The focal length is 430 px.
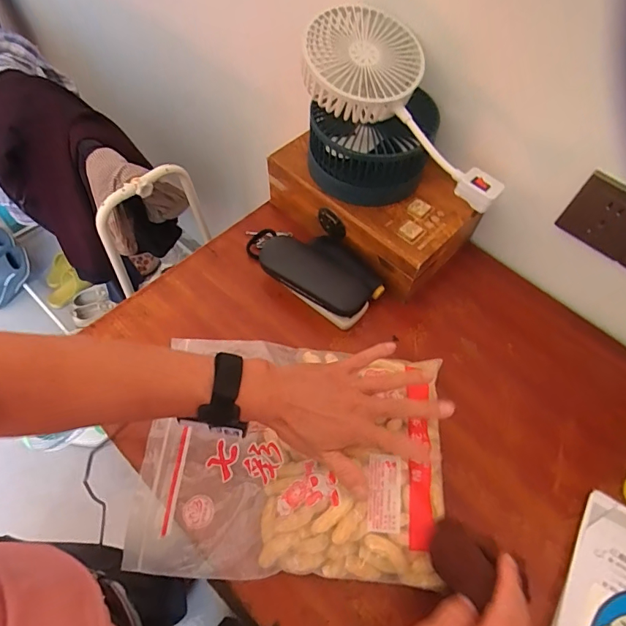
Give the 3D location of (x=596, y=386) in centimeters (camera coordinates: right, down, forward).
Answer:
(35.8, 9.3, 54.8)

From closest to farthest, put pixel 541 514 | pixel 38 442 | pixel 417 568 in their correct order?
1. pixel 417 568
2. pixel 541 514
3. pixel 38 442

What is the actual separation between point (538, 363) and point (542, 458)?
0.407 ft

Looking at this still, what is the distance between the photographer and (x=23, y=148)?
0.86 m

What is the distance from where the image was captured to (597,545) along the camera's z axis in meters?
0.45

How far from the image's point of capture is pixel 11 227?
5.303 feet

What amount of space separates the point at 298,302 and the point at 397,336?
0.467ft

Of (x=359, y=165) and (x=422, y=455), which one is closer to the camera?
(x=422, y=455)

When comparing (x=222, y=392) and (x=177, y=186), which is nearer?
(x=222, y=392)

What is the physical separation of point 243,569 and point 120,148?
2.415 ft

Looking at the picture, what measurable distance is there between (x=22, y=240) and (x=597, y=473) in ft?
6.29

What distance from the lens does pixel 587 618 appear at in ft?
1.36

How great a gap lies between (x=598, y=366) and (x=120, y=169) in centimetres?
78.9

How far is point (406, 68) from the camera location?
0.53 meters

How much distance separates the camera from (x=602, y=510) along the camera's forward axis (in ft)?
1.52

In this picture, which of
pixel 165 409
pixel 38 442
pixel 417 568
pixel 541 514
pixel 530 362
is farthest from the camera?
pixel 38 442

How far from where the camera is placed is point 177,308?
592mm

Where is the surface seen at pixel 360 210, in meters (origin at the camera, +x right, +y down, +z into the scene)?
(0.064, -0.135, 0.576)

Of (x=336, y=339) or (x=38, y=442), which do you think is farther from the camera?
(x=38, y=442)

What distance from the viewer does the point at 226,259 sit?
63.5 cm

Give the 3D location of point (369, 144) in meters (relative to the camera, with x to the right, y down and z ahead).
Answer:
(0.071, -0.210, 0.541)

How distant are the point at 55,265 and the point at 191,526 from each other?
1.45 meters

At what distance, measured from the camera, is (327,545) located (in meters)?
0.42
